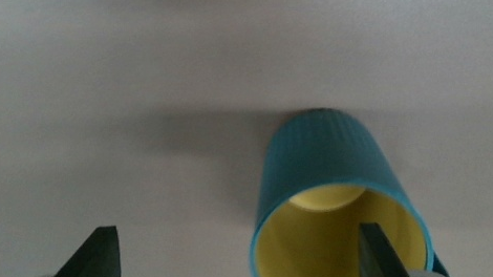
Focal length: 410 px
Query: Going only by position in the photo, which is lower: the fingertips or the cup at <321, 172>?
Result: the fingertips
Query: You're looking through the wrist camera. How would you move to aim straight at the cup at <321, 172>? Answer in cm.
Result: 3.7 cm to the right, then 1.5 cm up
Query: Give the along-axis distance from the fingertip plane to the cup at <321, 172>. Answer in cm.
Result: 2.7 cm
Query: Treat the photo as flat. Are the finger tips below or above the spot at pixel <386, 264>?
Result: above
